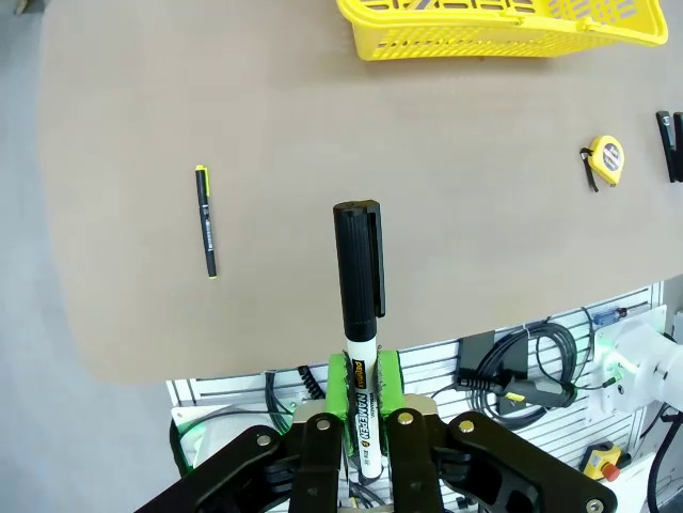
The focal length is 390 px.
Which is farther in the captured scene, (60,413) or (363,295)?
(60,413)

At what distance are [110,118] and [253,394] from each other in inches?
19.04

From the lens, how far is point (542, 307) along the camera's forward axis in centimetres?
48.2

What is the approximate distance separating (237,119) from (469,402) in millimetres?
602

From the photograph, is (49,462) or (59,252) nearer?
(59,252)

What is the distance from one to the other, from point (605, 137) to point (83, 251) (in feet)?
2.379

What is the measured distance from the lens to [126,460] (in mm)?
1447

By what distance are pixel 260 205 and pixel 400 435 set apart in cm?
37.4

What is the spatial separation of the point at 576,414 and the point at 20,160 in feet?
6.847

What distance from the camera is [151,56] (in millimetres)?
402

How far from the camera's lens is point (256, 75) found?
0.415m

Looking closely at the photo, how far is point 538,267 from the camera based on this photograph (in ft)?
1.548

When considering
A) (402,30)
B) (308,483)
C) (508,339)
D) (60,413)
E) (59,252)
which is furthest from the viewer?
(60,413)

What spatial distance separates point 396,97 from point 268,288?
0.273 metres

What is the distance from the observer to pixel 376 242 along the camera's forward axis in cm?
12.4

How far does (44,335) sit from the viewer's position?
4.388ft

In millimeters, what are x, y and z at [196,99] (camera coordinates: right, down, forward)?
(-171, -191, 416)

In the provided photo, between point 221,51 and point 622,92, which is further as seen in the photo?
point 622,92

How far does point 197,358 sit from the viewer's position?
464 millimetres

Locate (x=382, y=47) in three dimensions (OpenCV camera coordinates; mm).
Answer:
(43, -212, 347)

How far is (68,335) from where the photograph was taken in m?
1.343

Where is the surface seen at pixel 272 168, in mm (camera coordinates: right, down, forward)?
(-77, -105, 434)

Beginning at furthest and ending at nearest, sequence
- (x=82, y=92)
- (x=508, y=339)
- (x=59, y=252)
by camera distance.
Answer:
(x=508, y=339) > (x=59, y=252) > (x=82, y=92)
